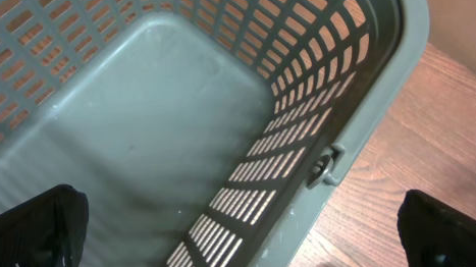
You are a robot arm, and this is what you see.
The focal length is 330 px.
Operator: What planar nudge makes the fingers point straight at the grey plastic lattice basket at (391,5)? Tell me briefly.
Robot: About 10.3cm to the right and 2.4cm up.
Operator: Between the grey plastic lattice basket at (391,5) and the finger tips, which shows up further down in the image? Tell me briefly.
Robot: The finger tips are further down in the image.
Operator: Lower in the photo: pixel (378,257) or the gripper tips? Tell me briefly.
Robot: In the photo, pixel (378,257) appears lower than the gripper tips.
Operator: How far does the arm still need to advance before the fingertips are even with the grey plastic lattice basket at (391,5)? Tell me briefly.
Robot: About 15.2cm.
